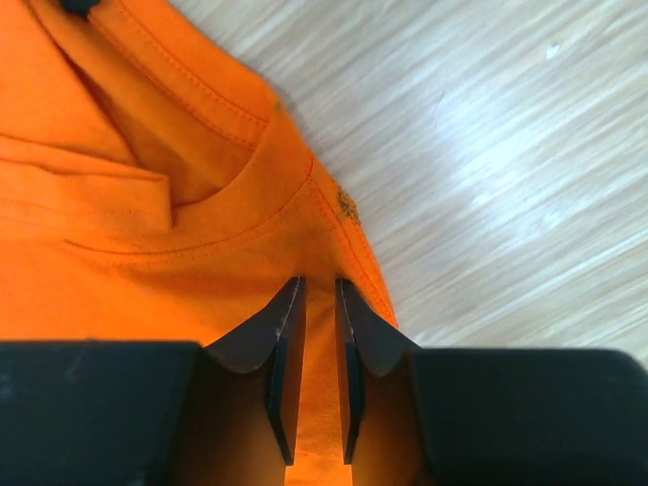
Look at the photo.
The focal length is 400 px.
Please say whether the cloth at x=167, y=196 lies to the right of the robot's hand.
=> no
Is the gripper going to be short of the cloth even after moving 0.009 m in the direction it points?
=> yes
